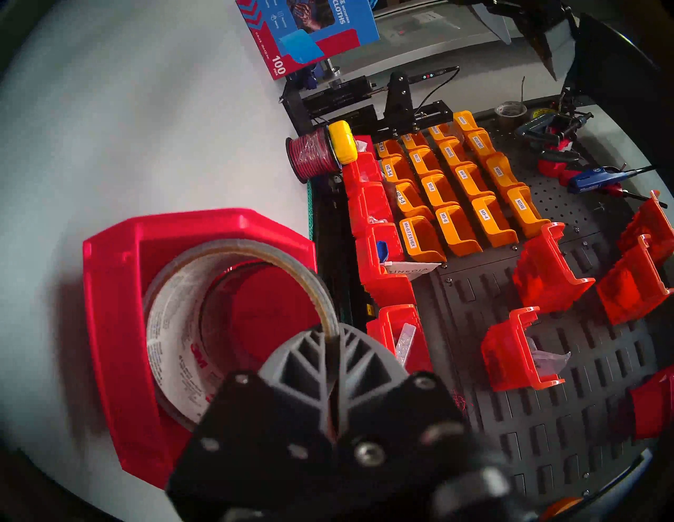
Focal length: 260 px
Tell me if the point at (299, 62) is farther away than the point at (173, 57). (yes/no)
Yes
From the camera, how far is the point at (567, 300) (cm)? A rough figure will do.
It's roughly 36 cm from the lens.
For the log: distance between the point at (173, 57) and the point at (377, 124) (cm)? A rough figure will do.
roughly 57 cm
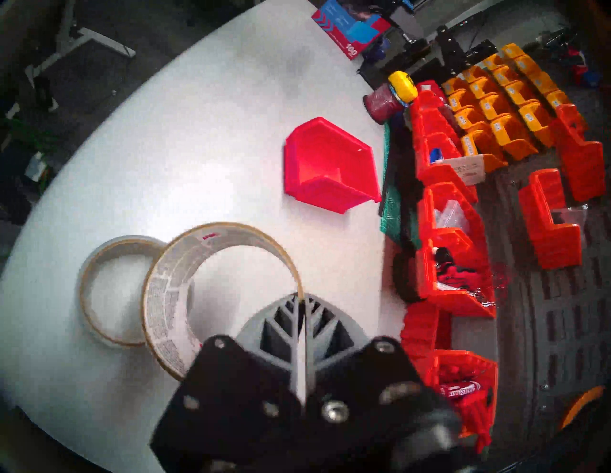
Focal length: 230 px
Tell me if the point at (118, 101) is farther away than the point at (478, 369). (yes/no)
Yes
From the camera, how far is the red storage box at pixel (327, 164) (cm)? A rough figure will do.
It's roughly 42 cm from the lens.
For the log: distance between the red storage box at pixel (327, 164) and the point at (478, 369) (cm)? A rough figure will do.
roughly 42 cm
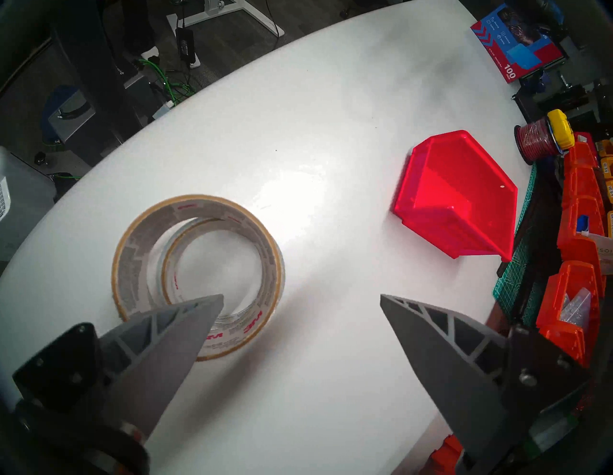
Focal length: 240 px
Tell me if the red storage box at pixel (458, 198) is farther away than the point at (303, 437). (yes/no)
Yes
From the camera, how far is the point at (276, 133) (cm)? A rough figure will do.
It's roughly 24 cm from the lens.
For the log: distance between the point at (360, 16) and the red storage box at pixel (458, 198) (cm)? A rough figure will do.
roughly 32 cm
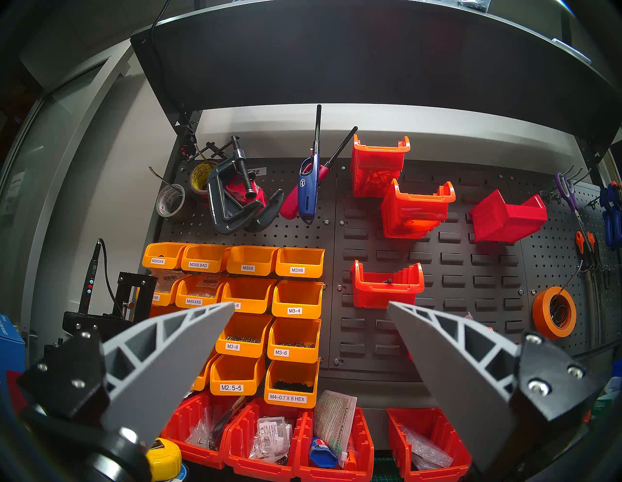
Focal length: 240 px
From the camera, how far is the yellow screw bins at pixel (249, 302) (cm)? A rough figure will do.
It's roughly 44 cm from the lens.
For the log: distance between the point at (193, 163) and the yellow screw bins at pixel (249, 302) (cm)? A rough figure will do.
roughly 46 cm
